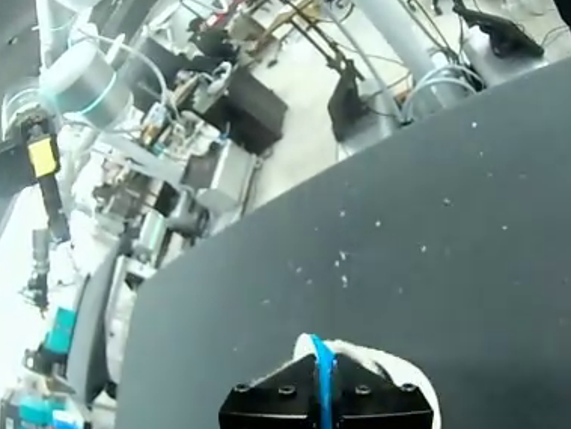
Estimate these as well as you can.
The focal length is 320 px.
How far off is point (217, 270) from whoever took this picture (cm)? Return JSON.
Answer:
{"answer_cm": 37.5}
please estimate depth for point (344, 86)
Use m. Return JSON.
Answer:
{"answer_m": 0.993}
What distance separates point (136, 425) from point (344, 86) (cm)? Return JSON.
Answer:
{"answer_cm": 106.2}
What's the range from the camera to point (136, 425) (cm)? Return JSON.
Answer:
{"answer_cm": 38.1}
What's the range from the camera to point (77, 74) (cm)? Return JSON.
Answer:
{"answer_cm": 40.4}
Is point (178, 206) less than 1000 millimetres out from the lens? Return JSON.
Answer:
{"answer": false}
